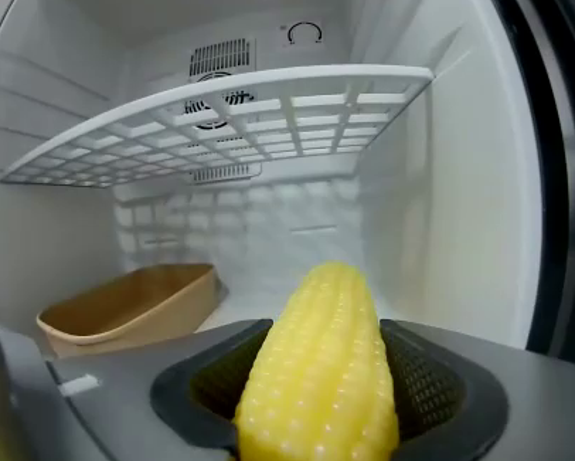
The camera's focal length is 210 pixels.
What's the z-distance of the corn seen at x=315, y=399 from the camera?
a. 3 cm b. 6 cm
b
What's the z-distance of the spot at x=368, y=81 from the camera?
a. 8 cm b. 4 cm
a
What's the z-distance of the spot at x=476, y=132 from the camera?
a. 5 cm b. 10 cm
a
What's the z-distance of the spot at x=374, y=68 from the camera?
a. 15 cm b. 7 cm c. 2 cm d. 4 cm
b
